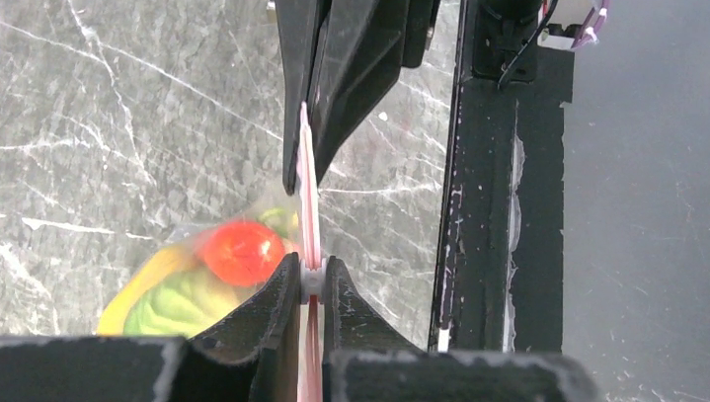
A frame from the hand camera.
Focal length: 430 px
the point at <514, 18> depth (from camera):
49.1 cm
the point at <677, 370> depth:
40.5 cm
measured distance the point at <449, 45> to the point at <40, 296>:
51.3 cm
